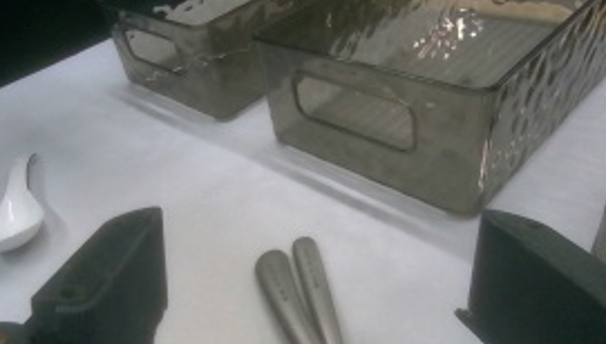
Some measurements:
- measured depth of the surface at (358, 246) (mm): 254
- nearer the camera, the surface at (432, 195) or the surface at (21, 99): surface at (432, 195)
- which farther the surface at (256, 141) or the surface at (439, 233): surface at (256, 141)
- more remote of the surface at (150, 43) and the surface at (97, 266): surface at (150, 43)
- distance between the surface at (358, 246) and the surface at (21, 99) (mm): 384
